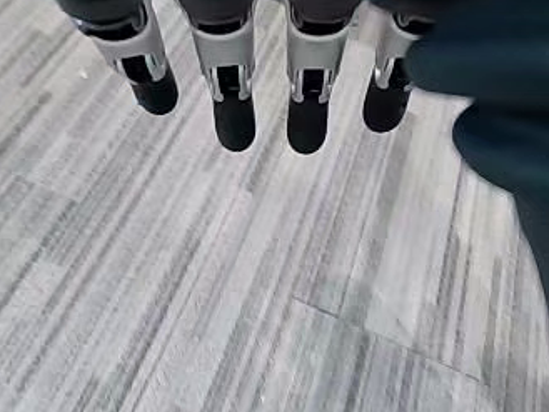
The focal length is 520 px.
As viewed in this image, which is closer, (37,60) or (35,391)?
(35,391)

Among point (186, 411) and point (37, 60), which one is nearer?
point (186, 411)

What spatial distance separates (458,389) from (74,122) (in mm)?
587

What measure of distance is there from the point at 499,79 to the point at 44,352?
1.827ft

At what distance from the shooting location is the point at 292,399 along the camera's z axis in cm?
58.3

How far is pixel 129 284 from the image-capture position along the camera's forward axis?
0.586 m

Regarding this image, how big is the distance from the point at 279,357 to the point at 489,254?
1.229ft

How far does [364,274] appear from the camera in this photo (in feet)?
2.255

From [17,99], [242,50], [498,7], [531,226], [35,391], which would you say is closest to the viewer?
[498,7]

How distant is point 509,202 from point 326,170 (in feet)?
1.055

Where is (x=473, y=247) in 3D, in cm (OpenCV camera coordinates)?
(29.7, 6.3, 76.8)

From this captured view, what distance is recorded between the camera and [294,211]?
2.288 ft

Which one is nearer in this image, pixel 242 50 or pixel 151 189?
pixel 242 50

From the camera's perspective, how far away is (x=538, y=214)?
0.079 meters

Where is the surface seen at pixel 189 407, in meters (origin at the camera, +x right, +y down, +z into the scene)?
(-0.089, 0.213, 0.547)

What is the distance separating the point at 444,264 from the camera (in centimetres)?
73.7

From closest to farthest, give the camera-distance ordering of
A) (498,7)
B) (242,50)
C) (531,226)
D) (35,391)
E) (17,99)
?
(498,7)
(531,226)
(242,50)
(35,391)
(17,99)

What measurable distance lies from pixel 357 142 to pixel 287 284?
266 mm

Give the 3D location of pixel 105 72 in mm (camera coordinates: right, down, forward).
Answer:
(-223, -176, 703)

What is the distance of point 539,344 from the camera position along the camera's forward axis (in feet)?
2.374

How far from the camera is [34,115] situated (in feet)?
2.111

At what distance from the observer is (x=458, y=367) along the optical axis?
66.6 centimetres

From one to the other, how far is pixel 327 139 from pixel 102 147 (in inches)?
12.49
